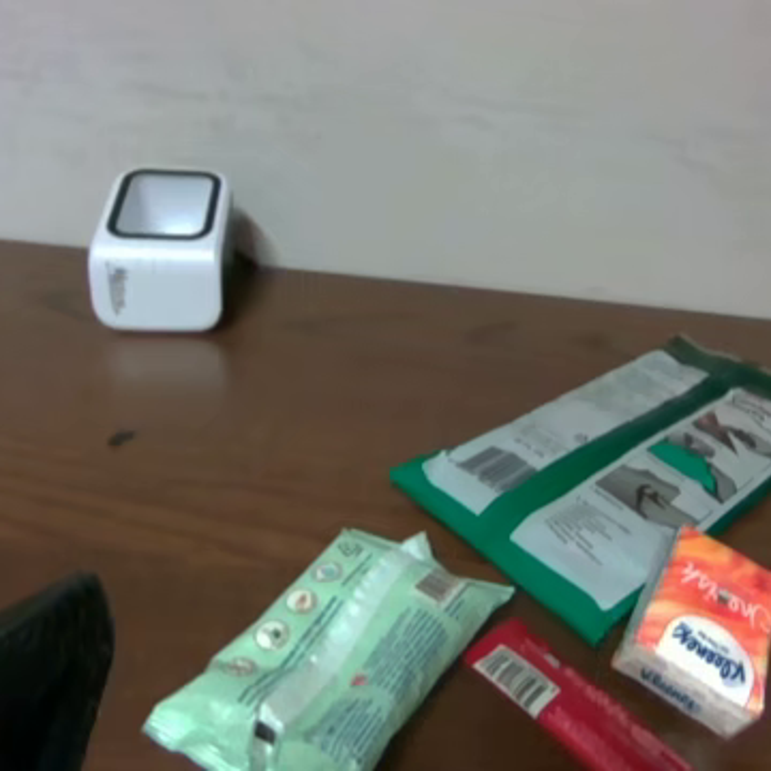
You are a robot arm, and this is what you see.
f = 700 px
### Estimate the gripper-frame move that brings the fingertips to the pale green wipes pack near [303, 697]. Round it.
Left: 5 cm; down: 13 cm; forward: 10 cm.

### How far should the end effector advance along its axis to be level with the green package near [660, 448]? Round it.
28 cm.

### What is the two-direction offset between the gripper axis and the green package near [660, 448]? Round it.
Right: 12 cm; down: 13 cm.

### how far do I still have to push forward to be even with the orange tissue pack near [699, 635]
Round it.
13 cm.

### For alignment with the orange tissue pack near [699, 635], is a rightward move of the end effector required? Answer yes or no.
Yes.

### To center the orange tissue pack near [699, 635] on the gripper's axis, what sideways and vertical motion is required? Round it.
Right: 9 cm; down: 13 cm.

